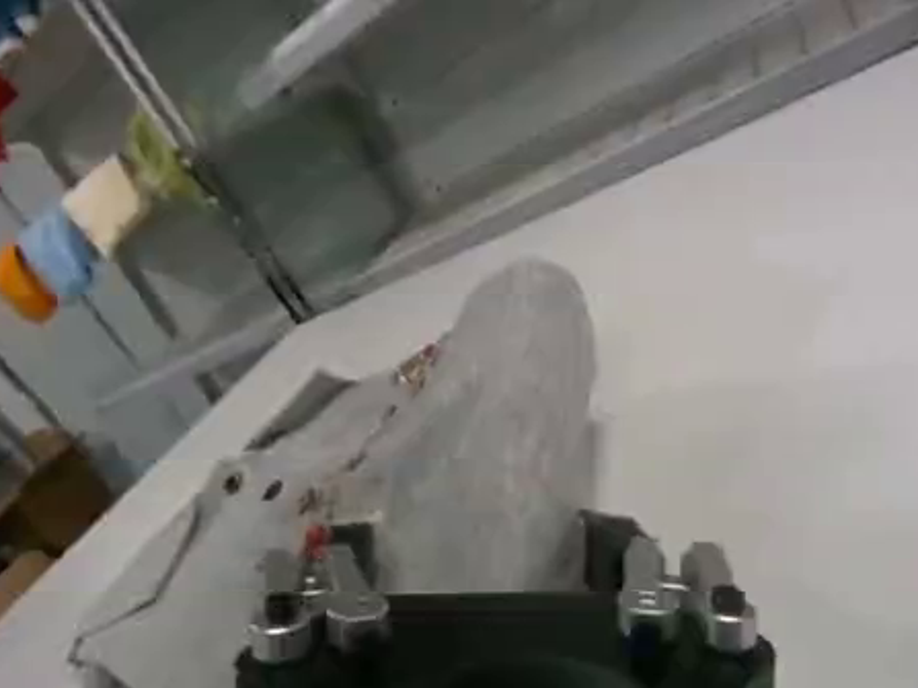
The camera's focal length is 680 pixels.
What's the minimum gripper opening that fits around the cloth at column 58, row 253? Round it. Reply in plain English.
I'd estimate 19 cm.

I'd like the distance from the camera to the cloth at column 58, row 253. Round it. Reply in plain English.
Looks like 147 cm.

